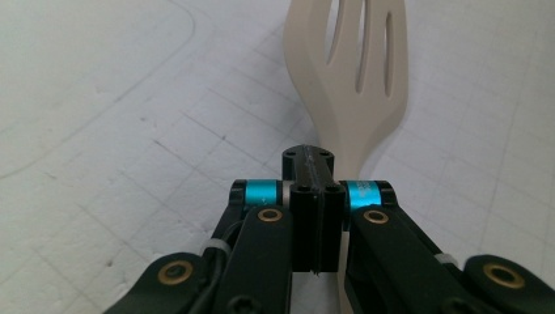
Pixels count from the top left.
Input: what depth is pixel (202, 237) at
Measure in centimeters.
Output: 11.1 centimeters
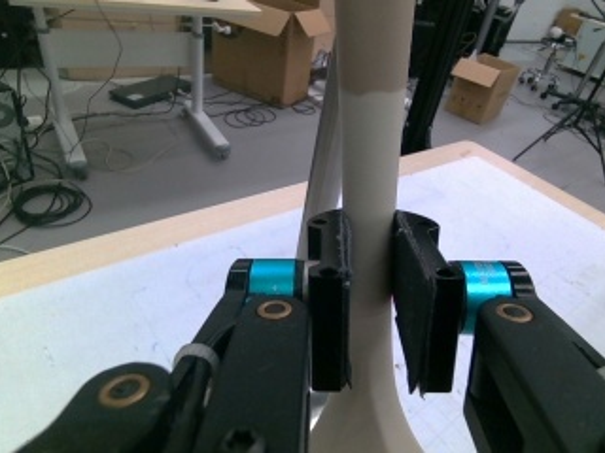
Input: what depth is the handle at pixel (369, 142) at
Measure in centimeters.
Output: 9.3 centimeters
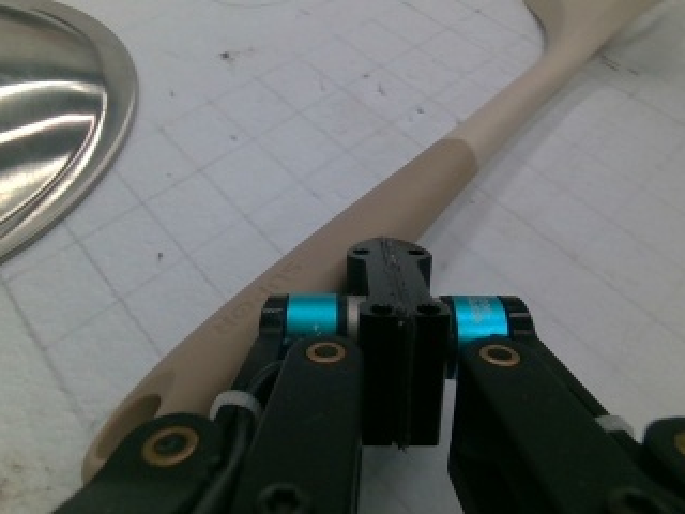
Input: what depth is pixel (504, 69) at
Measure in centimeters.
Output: 17.4 centimeters
